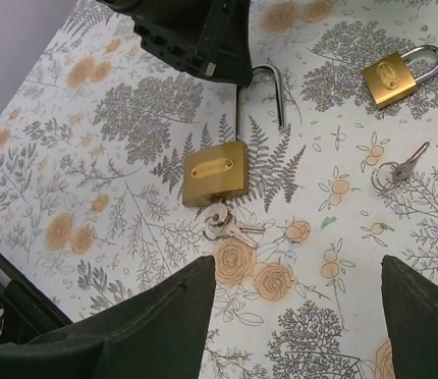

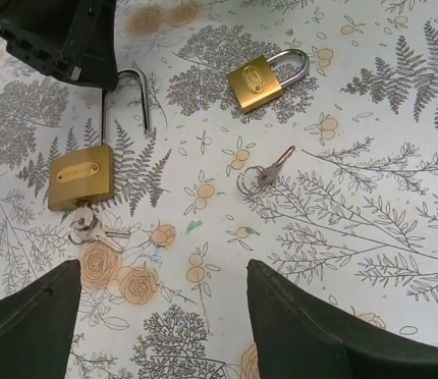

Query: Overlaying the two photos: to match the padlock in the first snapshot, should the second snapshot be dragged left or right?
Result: right
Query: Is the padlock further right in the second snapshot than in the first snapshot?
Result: no
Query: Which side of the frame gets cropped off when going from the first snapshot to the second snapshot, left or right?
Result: left
